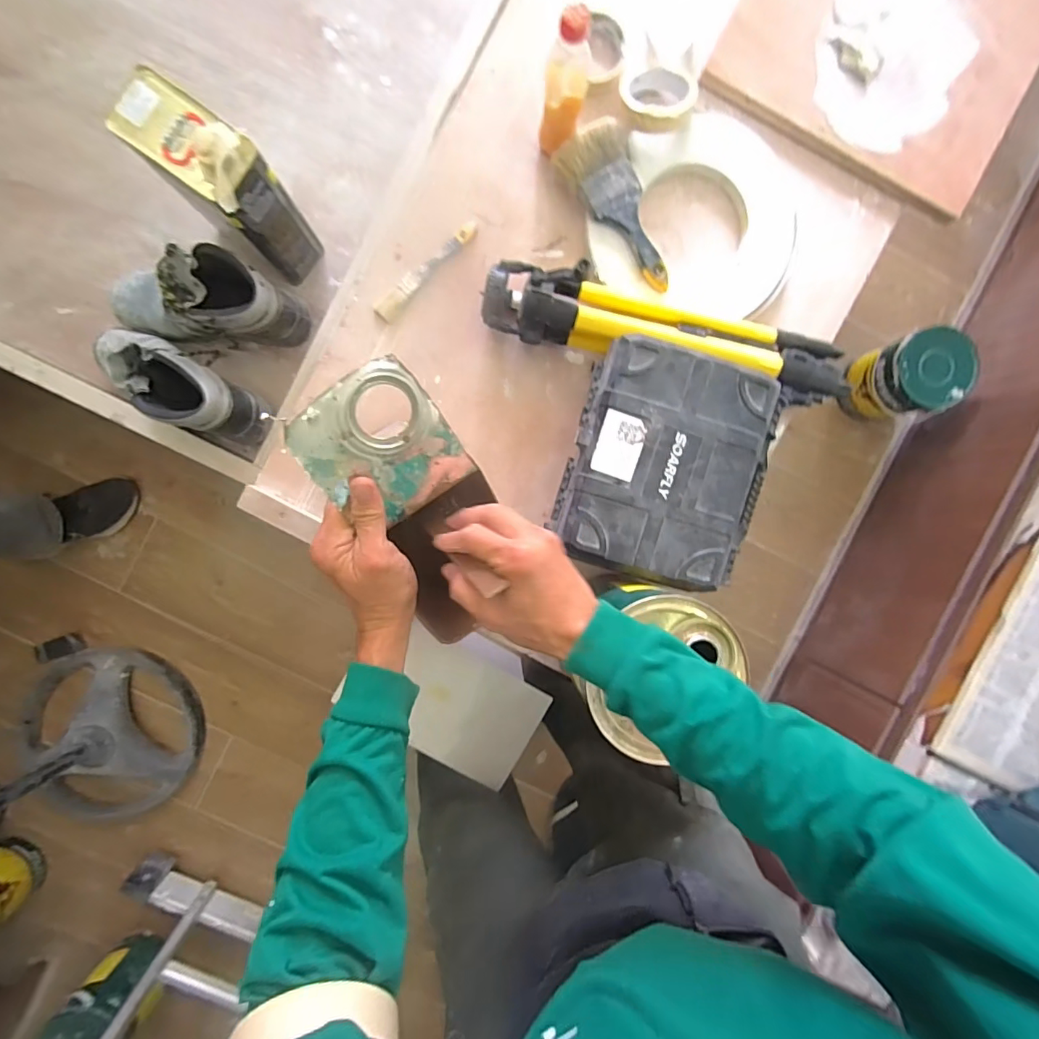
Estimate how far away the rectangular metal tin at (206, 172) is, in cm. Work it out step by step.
Edges: (124, 88), (322, 256)
Physical span across the view ≈ 37.0 cm
Span in the image = √((322 - 124)² + (256 - 88)²) = 260 px
Focal length ≈ 500 px
Depth = focal length × physical span / span in the image = 500 × 37.0 / 260 = 71.2 cm
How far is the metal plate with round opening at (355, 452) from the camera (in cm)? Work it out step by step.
Edges: (331, 385), (419, 509)
Physical span across the view ≈ 11.0 cm
Span in the image = √((419 - 331)² + (509 - 385)²) = 152 px
Depth = focal length × physical span / span in the image = 500 × 11.0 / 152 = 36.2 cm
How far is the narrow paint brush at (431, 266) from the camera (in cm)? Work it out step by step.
Edges: (474, 222), (378, 318)
Physical span across the view ≈ 18.1 cm
Span in the image = √((474 - 378)² + (318 - 222)²) = 136 px
Depth = focal length × physical span / span in the image = 500 × 18.1 / 136 = 66.5 cm
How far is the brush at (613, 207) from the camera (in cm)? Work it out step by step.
Edges: (567, 141), (667, 287)
Physical span across the view ≈ 23.1 cm
Span in the image = √((667 - 567)² + (287 - 141)²) = 177 px
Depth = focal length × physical span / span in the image = 500 × 23.1 / 177 = 65.3 cm
